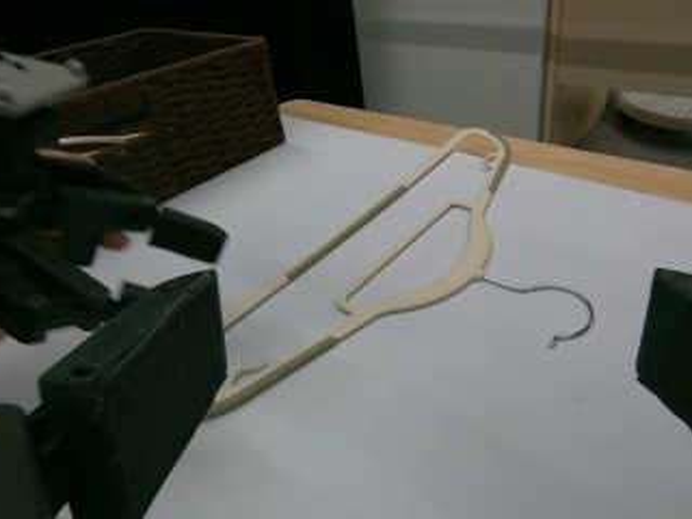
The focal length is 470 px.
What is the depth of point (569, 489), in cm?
20.9
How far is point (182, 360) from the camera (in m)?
0.076
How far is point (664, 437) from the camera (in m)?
0.223
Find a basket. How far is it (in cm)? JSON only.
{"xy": [180, 91], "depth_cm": 45.4}
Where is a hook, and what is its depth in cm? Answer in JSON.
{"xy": [559, 338], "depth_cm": 27.8}
